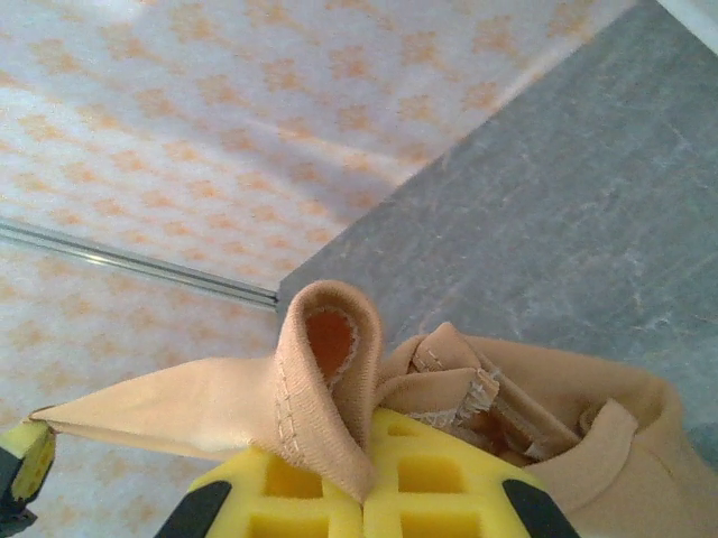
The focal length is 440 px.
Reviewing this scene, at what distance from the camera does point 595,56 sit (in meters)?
0.538

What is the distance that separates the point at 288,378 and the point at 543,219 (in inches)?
20.50

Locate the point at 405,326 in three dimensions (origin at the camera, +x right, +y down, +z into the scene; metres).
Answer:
(0.064, 0.094, 0.674)

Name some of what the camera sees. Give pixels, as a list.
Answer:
- t-shirt [325,370]

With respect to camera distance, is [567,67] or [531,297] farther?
[567,67]

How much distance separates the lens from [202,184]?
2.512 feet

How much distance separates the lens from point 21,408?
0.732 meters

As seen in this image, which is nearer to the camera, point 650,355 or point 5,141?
point 650,355

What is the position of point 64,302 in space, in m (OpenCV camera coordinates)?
(-0.578, 0.071, 0.840)

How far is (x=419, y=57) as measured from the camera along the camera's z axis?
0.578 m

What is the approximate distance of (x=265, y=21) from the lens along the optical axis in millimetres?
527

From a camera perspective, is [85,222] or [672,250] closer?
[672,250]

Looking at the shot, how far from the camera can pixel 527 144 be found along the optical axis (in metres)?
0.585

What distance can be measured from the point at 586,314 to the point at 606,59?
1.024 feet

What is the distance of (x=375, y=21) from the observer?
533mm

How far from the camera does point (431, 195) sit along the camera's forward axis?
28.07 inches

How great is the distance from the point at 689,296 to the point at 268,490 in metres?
0.444

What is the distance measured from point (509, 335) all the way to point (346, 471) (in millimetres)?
496
